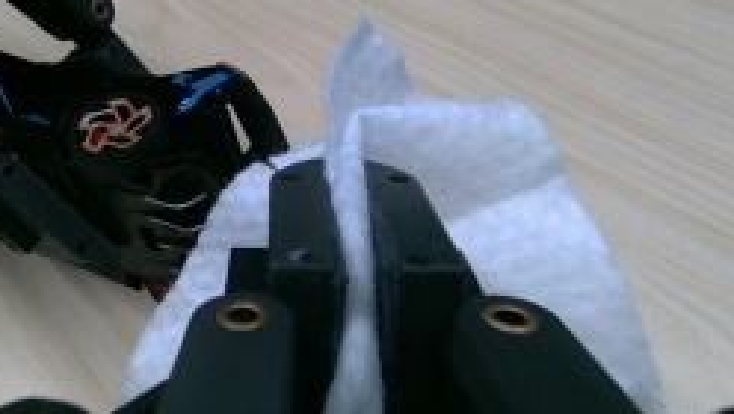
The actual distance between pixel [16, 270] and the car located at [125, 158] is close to 7.8 cm.
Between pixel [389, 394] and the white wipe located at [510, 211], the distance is 7.9 cm.
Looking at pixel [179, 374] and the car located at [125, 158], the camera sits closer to pixel [179, 374].
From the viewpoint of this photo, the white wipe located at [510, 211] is 15.0 cm away.
